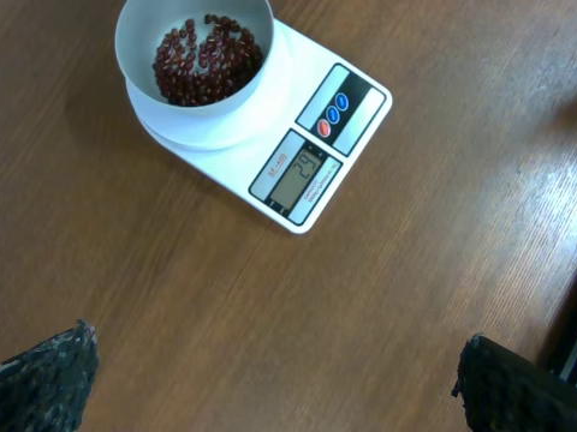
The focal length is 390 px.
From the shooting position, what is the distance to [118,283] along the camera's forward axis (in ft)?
1.131

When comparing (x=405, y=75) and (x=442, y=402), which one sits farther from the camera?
(x=405, y=75)

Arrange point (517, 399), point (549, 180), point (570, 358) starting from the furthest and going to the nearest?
point (549, 180)
point (570, 358)
point (517, 399)

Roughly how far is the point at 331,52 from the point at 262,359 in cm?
27.5

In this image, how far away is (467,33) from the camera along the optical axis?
1.213 ft

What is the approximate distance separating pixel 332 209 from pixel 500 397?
26.9 centimetres

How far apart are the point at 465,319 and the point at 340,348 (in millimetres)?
108

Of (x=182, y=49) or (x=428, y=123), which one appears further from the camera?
(x=428, y=123)

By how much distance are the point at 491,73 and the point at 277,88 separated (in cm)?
20.2

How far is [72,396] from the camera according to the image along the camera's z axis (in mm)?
85

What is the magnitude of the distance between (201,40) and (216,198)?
13.7 cm

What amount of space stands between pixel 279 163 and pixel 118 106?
0.563 feet

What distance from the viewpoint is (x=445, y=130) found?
35.5 centimetres

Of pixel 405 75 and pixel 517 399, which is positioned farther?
pixel 405 75

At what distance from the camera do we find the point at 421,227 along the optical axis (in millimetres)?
342

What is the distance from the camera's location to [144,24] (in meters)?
0.313

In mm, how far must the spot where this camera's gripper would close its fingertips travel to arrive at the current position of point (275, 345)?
248

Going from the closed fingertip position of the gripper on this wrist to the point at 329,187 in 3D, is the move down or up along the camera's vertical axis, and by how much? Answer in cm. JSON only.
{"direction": "up", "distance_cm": 5.8}

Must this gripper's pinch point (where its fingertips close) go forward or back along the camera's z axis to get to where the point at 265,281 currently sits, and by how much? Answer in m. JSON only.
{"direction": "forward", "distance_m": 0.245}

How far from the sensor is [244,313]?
0.336 metres

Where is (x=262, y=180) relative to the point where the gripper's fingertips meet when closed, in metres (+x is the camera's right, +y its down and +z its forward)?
(-0.020, -0.064, 0.237)

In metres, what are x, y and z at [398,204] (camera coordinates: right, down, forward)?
(0.097, -0.010, 0.346)

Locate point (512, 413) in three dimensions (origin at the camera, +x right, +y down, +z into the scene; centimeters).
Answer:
(4.6, 4.0, 7.9)

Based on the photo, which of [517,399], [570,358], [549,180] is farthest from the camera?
[549,180]

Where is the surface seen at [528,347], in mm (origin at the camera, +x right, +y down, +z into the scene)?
(200, 110, 324)

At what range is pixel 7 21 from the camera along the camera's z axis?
1.289 ft

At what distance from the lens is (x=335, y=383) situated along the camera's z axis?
32.4cm
